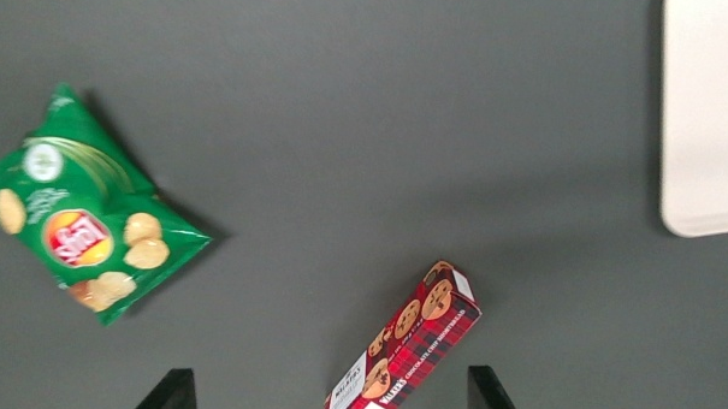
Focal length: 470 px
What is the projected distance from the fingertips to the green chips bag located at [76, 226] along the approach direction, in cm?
about 28.6 cm
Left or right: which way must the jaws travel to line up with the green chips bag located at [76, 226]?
left
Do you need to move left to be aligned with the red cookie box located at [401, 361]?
nope
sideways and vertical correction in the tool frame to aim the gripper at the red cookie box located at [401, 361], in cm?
right 5.2 cm / down 13.4 cm
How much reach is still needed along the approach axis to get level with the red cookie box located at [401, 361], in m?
about 0.275 m
